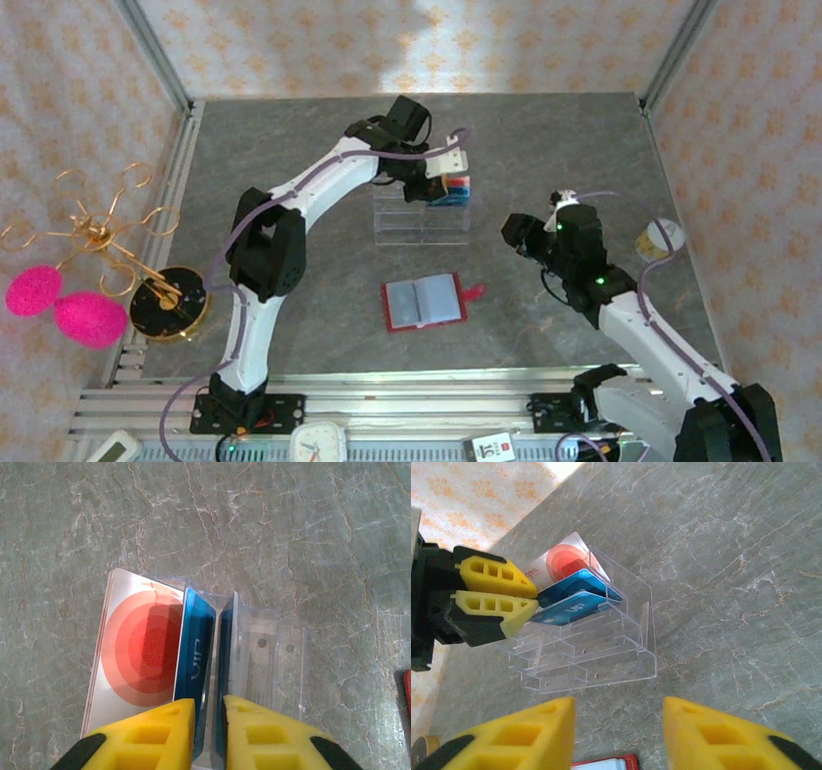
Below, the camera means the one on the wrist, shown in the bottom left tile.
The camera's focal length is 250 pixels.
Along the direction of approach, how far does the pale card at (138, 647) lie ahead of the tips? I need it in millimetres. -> 23 mm
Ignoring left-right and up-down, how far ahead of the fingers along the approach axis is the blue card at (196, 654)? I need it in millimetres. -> 37 mm
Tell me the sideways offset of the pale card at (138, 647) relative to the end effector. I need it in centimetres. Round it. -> 3 cm left
